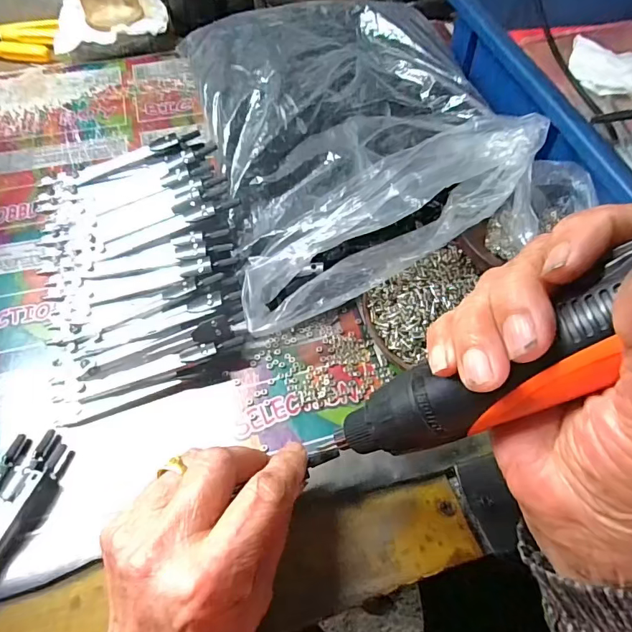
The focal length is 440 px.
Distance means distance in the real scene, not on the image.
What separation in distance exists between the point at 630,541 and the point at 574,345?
0.222 ft

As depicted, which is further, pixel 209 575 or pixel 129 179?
pixel 129 179

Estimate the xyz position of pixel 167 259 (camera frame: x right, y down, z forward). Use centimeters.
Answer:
(-10.3, -3.9, 30.9)

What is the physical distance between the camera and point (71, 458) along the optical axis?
268 mm

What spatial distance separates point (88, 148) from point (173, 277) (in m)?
0.20

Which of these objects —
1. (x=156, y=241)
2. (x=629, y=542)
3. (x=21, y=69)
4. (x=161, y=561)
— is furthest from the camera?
(x=21, y=69)

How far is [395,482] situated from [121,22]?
515 millimetres

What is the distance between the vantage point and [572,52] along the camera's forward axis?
1.554ft

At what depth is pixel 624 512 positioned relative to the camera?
0.14 m

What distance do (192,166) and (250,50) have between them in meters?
0.13

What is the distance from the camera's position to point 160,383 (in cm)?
28.4

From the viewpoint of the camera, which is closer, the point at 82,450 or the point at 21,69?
the point at 82,450

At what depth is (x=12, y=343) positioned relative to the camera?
30.2 cm

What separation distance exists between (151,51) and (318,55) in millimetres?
220

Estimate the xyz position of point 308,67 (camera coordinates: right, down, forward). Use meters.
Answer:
(-0.006, -0.206, 0.368)

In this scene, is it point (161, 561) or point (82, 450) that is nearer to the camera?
point (161, 561)

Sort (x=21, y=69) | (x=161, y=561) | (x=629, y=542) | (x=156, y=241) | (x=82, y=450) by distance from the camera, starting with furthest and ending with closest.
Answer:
(x=21, y=69) → (x=156, y=241) → (x=82, y=450) → (x=161, y=561) → (x=629, y=542)

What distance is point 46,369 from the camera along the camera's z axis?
0.952 ft

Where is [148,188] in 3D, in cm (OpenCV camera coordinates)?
(-12.5, -9.5, 33.3)

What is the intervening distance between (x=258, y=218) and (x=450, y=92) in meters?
0.19

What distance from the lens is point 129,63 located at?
1.561 feet

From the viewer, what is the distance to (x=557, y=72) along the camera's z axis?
0.46m

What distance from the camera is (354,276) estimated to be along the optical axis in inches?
11.18
